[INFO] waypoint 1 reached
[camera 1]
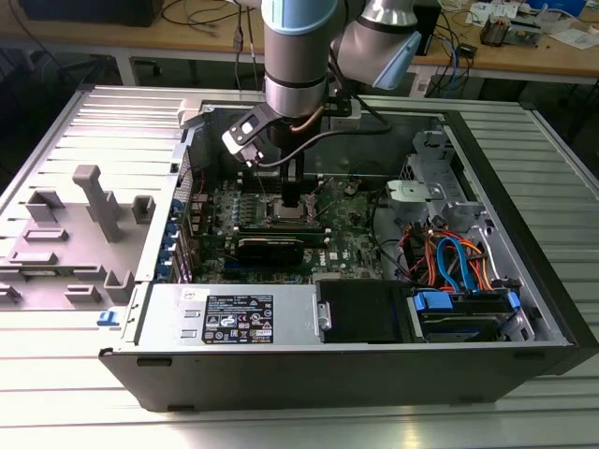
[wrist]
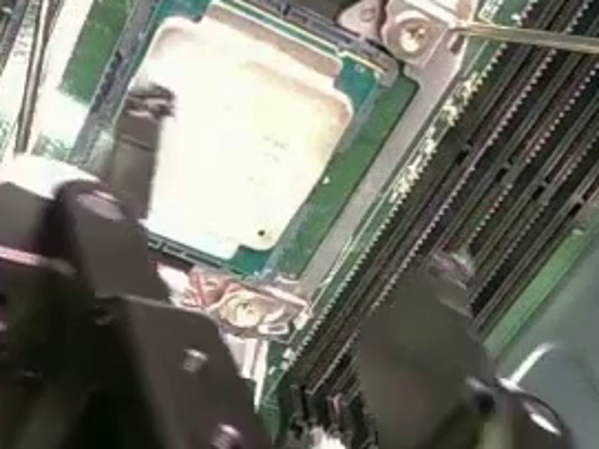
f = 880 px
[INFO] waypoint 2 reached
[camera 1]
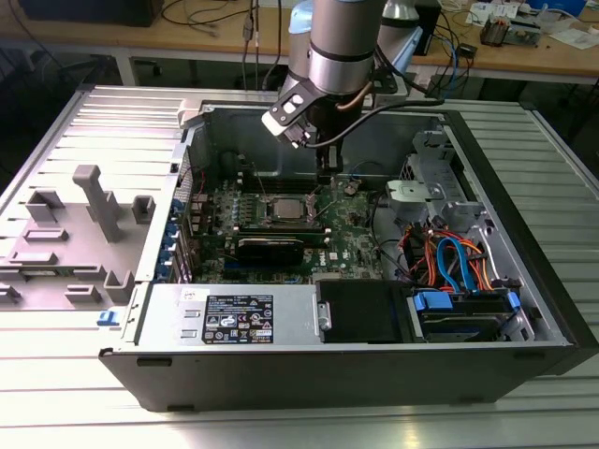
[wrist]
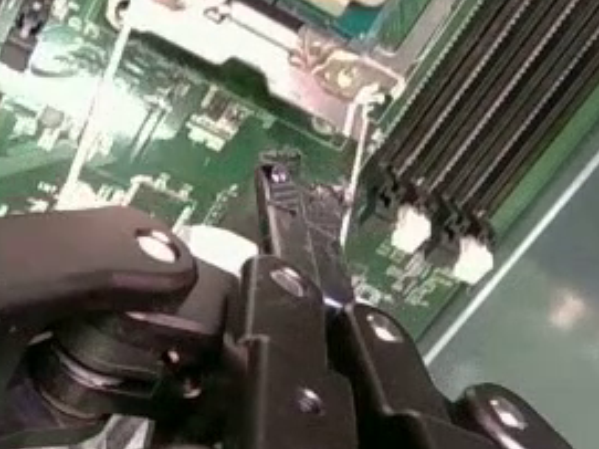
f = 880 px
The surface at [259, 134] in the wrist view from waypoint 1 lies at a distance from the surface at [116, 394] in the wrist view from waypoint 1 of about 0.097 m.
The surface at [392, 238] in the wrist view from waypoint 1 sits 0.196 m from the camera.
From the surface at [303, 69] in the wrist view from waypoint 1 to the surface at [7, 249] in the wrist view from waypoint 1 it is 0.085 m.
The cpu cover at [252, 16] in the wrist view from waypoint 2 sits 0.201 m from the camera.
